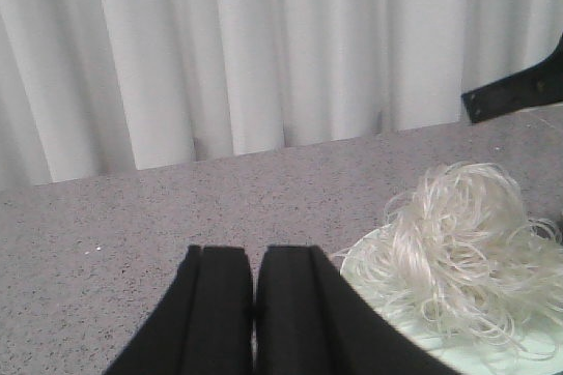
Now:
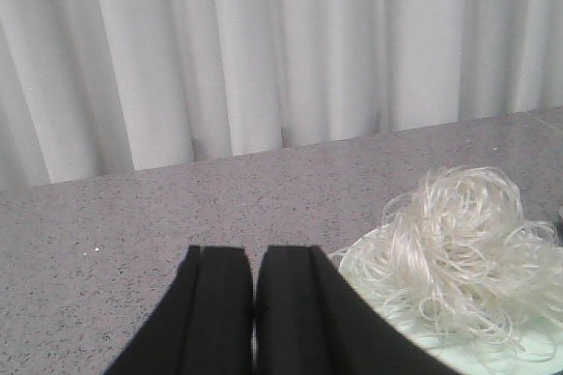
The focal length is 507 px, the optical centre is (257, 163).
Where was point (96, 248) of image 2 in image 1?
[98, 247]
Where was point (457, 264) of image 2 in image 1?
[458, 265]
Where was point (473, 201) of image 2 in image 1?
[472, 199]
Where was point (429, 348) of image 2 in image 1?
[431, 349]
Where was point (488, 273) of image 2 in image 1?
[490, 274]
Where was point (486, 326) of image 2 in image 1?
[488, 328]
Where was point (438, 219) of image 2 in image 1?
[438, 218]
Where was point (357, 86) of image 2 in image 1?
[358, 85]
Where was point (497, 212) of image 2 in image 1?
[497, 211]
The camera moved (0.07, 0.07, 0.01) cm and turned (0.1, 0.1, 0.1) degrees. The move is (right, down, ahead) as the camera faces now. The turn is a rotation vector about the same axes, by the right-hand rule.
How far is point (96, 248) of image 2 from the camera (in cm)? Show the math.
Same point in image 1: (98, 247)
Lens distortion: small
Without the rotation = (98, 247) rotated by (-0.1, -0.1, -0.1) degrees = (97, 248)
Shift in x = 97 − 96 = 1 px, too small to triangulate
Depth by eye ≈ 52.5 cm
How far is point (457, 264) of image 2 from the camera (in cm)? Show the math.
Same point in image 1: (458, 265)
Lens distortion: small
Without the rotation = (458, 265) rotated by (-0.1, -0.1, -0.1) degrees = (457, 266)
Shift in y = 266 − 264 = 2 px, too small to triangulate
Depth by eye ≈ 35.2 cm
